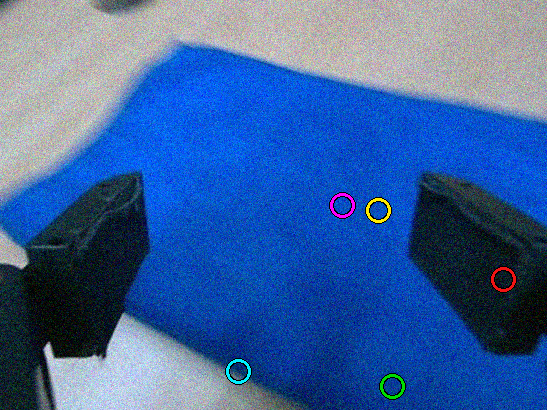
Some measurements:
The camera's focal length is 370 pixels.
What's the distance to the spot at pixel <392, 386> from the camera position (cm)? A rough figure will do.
13cm
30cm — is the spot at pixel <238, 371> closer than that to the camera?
yep
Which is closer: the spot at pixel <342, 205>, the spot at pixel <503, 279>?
the spot at pixel <503, 279>
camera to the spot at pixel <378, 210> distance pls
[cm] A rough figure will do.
17cm
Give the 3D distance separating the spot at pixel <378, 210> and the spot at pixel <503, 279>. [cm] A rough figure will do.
10cm
